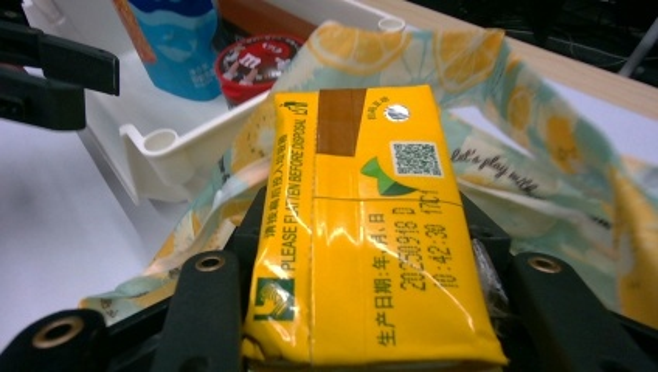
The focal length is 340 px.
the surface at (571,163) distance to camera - 0.11 meters
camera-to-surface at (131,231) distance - 0.23 meters
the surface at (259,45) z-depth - 0.23 meters
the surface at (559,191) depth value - 0.12 meters
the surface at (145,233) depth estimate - 0.23 meters
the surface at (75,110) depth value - 0.15 meters
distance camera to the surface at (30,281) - 0.21 meters
